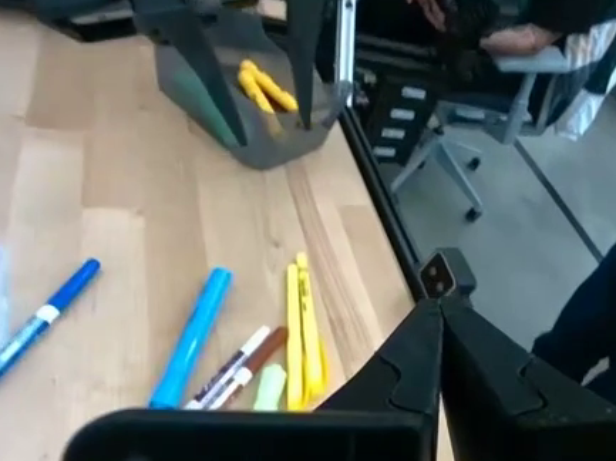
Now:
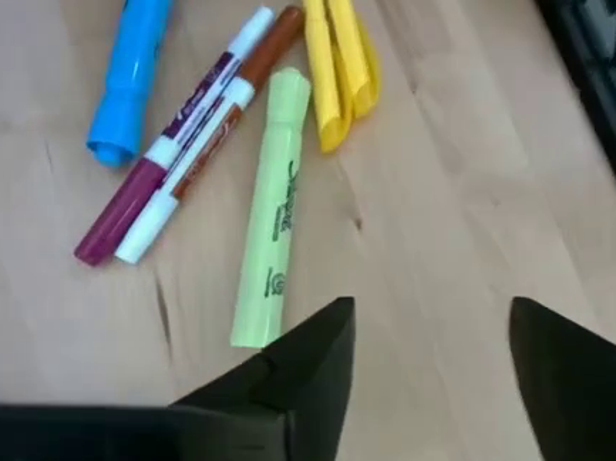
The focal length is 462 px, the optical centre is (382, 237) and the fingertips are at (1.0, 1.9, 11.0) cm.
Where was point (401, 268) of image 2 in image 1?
out of view
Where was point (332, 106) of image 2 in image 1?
[298, 388]
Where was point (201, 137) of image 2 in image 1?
[216, 402]
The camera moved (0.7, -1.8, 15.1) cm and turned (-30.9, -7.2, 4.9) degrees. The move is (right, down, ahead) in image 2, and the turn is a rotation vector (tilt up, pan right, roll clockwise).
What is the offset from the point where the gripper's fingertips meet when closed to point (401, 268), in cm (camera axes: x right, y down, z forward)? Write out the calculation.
Same point in image 1: out of view, so can't triangulate
Estimated depth ≈ 21.4 cm
Right of the camera = (x - centre x) · depth / focal length = (401 - 382) · 21.4 / 462 = 0.9 cm
Down from the camera = (y - centre y) · depth / focal length = (268 - 237) · 21.4 / 462 = 1.4 cm
From the fingertips = (right, down, depth) - fingertips = (0.9, 1.4, 21.4) - (1.0, 1.9, 11.0) = (-0.1, -0.5, 10.4) cm
Between the fingers? no
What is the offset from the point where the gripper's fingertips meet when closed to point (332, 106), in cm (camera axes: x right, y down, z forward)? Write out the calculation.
Same point in image 1: (298, 388)
Lens distortion: small
Corrected for the turn = (298, 388) rotated by (30.9, 7.2, -4.9) degrees = (362, 136)
Shift in x = 362 - 332 = 30 px
Pixels from centre = 362 - 382 = -20 px
Depth = (focal length · move right - pixels from centre · move ahead) / shift = (462 · 0.7 - (-20) · 15.1) / 30 = (323.4 - (-302)) / 30 = 625.4 / 30 = 20.8 cm
Right of the camera = (x - centre x) · depth / focal length = (332 - 382) · 20.8 / 462 = -2.3 cm
Down from the camera = (y - centre y) · depth / focal length = (106 - 237) · 20.8 / 462 = -5.9 cm
From the fingertips = (right, down, depth) - fingertips = (-2.3, -5.9, 20.8) - (1.0, 1.9, 11.0) = (-3.3, -7.8, 9.8) cm
Between the fingers? no
